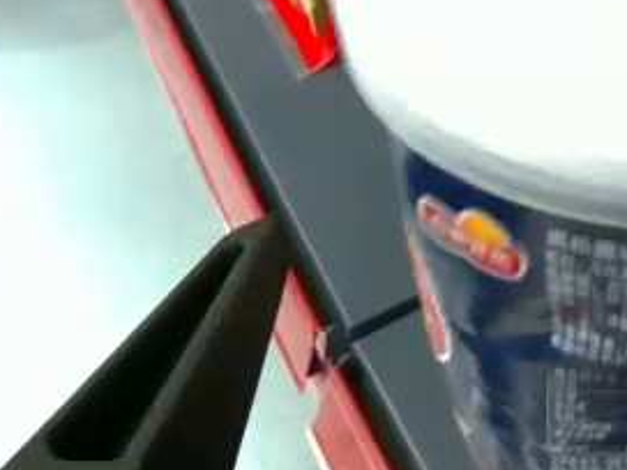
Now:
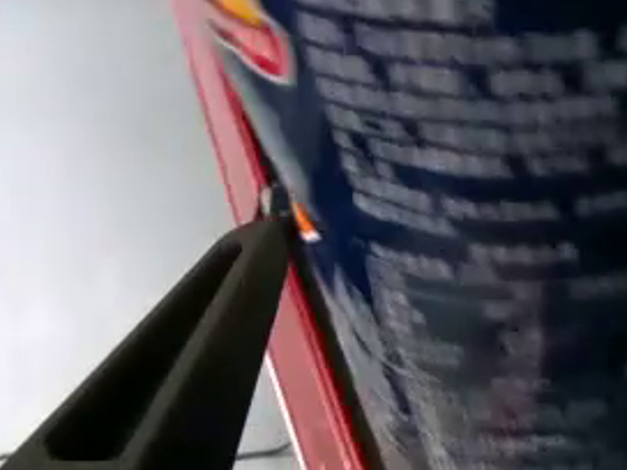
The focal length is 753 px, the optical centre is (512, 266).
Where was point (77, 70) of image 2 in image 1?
[51, 156]
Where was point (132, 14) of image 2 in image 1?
[101, 94]
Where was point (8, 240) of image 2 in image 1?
out of view
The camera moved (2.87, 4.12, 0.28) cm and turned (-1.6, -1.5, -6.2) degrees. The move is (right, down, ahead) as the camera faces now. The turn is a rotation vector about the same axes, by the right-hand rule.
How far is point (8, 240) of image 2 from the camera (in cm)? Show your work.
Same point in image 1: out of view, so can't triangulate
Depth ≈ 143.3 cm
